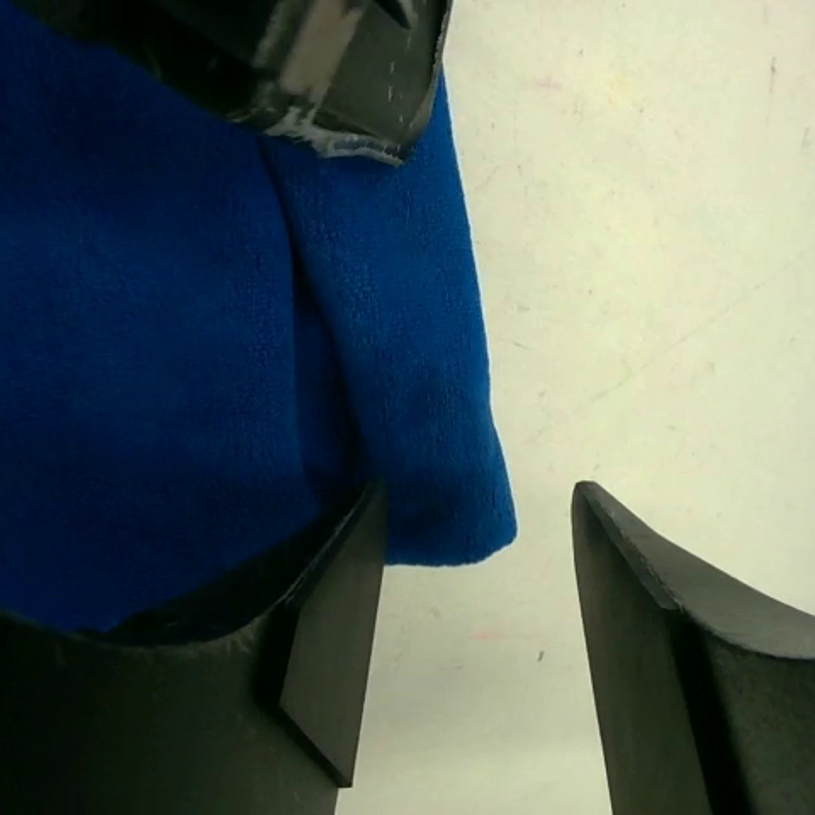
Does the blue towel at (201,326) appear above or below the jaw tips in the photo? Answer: above
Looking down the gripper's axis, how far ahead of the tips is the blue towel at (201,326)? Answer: ~22 millimeters
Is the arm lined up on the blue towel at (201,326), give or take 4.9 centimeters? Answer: no
